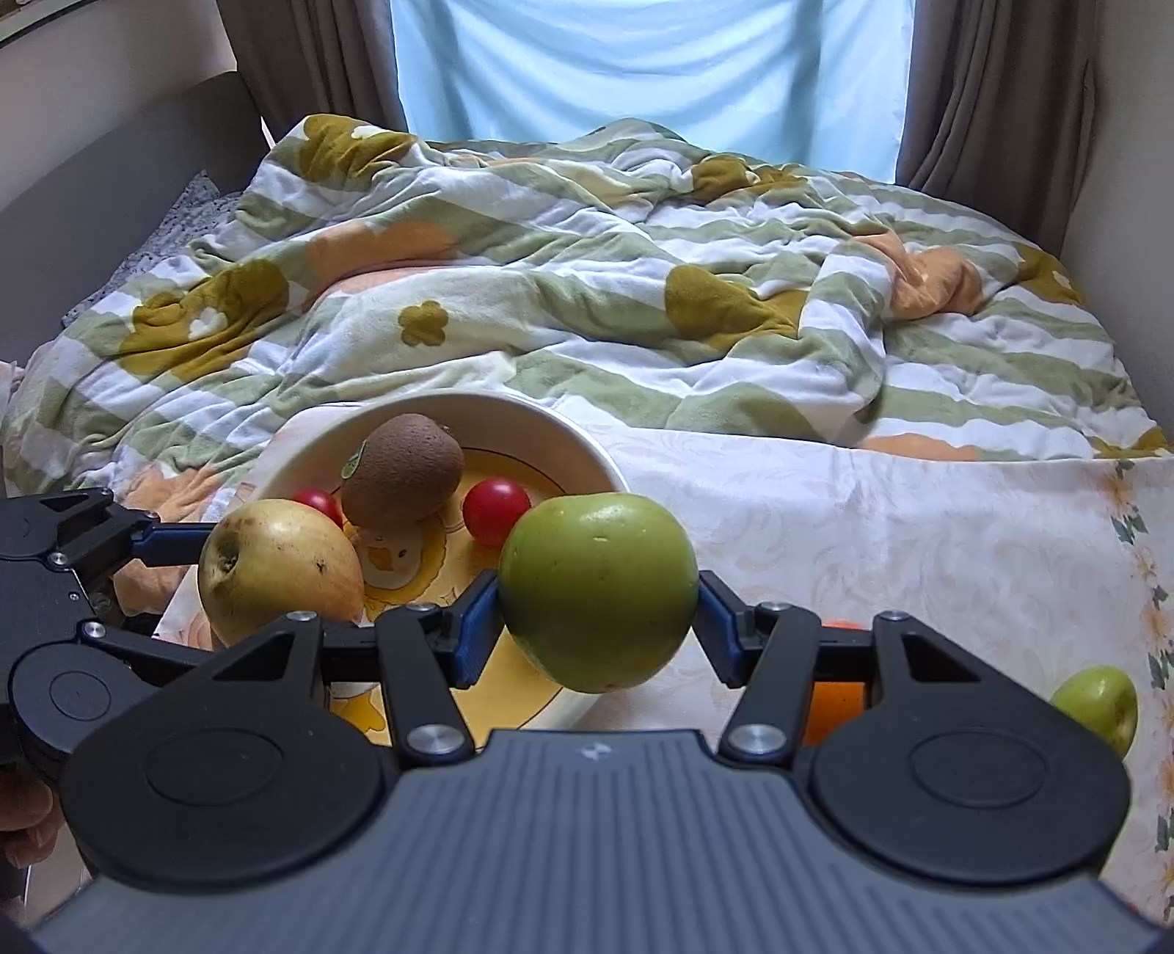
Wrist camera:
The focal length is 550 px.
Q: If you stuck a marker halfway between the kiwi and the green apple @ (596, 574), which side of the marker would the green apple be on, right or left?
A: Right.
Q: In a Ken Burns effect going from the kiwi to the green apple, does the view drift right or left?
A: Right.
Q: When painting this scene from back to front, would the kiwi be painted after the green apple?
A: No.
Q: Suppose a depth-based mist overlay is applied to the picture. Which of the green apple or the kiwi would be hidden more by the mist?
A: The kiwi.
